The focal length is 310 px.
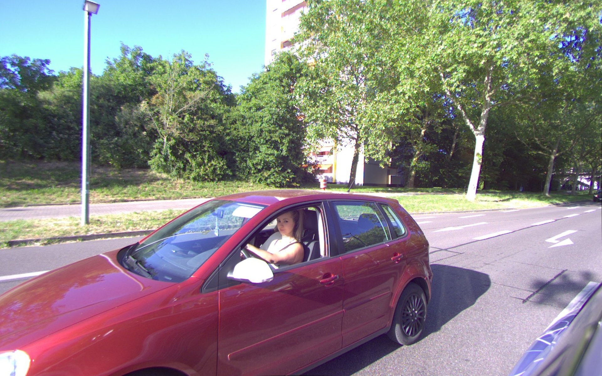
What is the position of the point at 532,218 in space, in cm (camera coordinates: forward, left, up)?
(1474, -1115, -155)

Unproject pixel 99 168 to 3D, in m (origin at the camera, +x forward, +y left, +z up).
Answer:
(17.79, 11.27, 0.88)

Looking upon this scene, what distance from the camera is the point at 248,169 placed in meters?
23.2

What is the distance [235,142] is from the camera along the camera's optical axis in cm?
2216

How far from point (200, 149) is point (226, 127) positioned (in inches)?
108

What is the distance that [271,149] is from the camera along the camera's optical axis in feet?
72.1

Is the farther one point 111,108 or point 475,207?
point 111,108

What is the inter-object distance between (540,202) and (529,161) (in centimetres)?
2775

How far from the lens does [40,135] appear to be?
1732 cm

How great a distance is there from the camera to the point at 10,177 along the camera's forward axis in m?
15.3

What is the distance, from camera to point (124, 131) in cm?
1954

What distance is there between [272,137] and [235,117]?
10.2 ft

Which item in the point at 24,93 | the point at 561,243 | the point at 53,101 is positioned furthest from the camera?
the point at 53,101

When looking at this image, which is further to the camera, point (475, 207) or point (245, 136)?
point (245, 136)

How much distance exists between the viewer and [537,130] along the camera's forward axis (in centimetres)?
3789

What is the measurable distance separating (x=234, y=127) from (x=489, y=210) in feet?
57.2

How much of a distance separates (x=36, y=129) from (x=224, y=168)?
34.6 feet

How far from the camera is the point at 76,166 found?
17.6 meters

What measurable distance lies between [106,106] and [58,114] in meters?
2.91

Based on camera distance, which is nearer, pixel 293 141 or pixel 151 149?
pixel 151 149

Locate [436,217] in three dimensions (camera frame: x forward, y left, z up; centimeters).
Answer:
(1448, -651, -148)

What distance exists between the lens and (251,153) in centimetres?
2161

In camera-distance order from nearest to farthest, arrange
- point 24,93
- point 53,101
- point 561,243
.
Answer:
1. point 561,243
2. point 24,93
3. point 53,101
